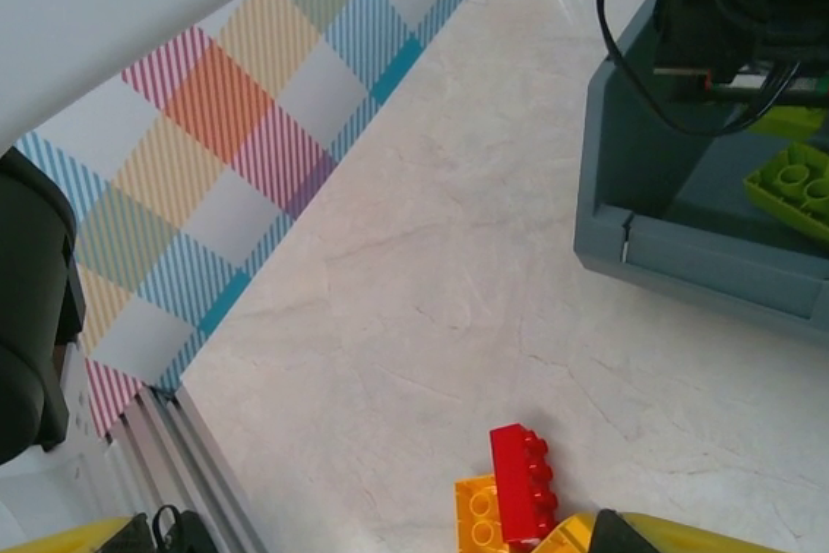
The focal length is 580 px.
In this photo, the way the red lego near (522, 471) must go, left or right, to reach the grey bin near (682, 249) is right.
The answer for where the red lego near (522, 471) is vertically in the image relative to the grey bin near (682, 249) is down.
